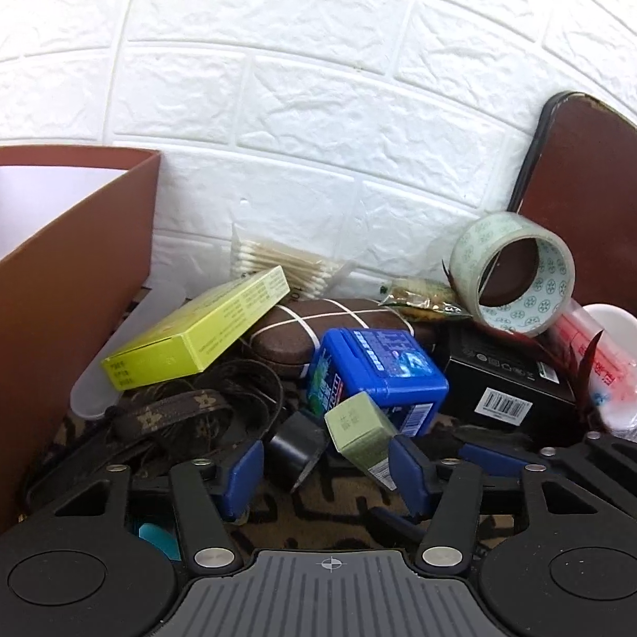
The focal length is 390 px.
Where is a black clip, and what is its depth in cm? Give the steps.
Position in the image: (295, 448)
Endpoints: (274, 434), (313, 469)
Size in the image = √((313 - 274)² + (469 - 434)²) = 52 px
Physical size ≈ 2.4 cm
Depth = focal length · physical size / size in the image = 390 · 2.4 / 52 = 18.0 cm
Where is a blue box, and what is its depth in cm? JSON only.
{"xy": [377, 378], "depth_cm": 18.7}
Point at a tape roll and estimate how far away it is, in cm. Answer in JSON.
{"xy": [513, 275], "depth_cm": 29.7}
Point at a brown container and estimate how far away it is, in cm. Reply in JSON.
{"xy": [16, 290], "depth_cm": 10.9}
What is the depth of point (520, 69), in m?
0.205
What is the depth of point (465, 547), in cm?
6.2
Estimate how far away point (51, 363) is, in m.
0.150
